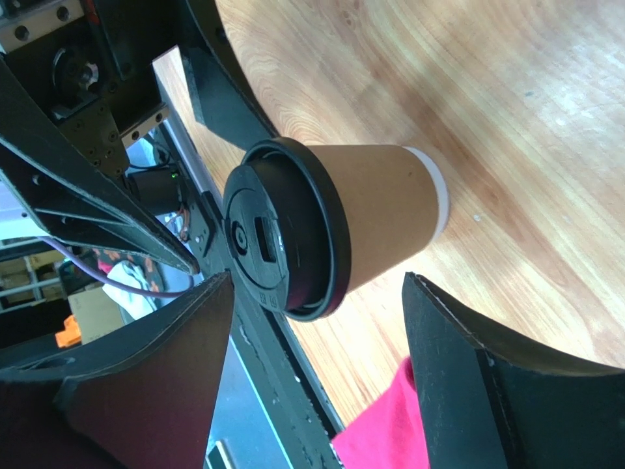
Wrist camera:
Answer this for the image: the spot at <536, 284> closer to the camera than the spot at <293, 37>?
yes

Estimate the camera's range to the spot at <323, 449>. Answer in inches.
Around 16.7 in.

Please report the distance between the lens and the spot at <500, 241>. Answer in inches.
Approximately 8.3 in.

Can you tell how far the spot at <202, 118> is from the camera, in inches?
About 10.5 in.

